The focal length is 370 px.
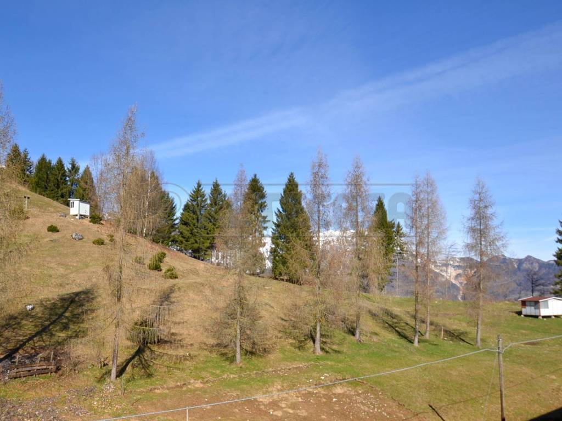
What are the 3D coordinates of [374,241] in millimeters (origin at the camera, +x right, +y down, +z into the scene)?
(7599, 2518, 30266)

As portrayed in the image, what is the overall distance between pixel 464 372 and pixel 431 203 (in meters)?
13.8

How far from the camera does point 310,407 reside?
18547 millimetres

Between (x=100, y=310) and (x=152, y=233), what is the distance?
65.5 ft

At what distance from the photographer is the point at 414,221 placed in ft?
107

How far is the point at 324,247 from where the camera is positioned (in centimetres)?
2666

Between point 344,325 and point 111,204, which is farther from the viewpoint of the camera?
point 344,325

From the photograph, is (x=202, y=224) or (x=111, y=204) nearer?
(x=111, y=204)

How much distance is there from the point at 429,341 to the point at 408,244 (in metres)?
9.27

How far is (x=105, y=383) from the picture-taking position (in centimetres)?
1772

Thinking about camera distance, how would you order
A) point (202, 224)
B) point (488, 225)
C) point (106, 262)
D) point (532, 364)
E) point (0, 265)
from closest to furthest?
point (0, 265) < point (106, 262) < point (532, 364) < point (488, 225) < point (202, 224)

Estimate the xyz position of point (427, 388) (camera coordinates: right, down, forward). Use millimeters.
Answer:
(8814, 10692, 22375)

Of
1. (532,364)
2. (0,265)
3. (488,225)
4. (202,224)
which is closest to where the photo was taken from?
(0,265)

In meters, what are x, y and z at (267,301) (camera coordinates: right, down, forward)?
(-1.32, 8.92, 36.59)

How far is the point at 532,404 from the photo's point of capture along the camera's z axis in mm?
21500

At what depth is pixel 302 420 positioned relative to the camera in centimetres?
1694

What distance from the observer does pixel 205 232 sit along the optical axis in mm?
54094

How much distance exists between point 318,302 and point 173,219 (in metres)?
39.9

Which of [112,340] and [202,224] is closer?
[112,340]

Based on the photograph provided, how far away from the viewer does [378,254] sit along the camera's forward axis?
30.4m

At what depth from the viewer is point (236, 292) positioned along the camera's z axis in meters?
23.6

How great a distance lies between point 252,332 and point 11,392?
13.5 m

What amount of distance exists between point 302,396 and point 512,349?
78.0 feet
